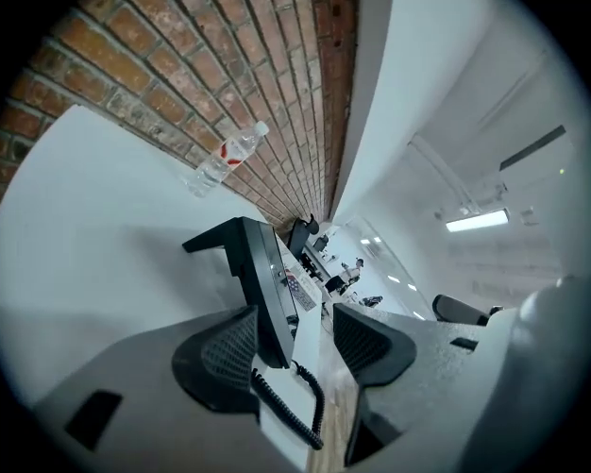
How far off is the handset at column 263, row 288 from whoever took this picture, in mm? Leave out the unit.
148
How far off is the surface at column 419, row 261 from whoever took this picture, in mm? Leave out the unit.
2779
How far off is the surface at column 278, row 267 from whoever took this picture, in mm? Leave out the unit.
220
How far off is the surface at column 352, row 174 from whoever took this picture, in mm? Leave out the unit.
1072
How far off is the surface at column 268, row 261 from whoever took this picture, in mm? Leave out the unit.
189
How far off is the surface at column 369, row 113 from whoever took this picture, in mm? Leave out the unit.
470
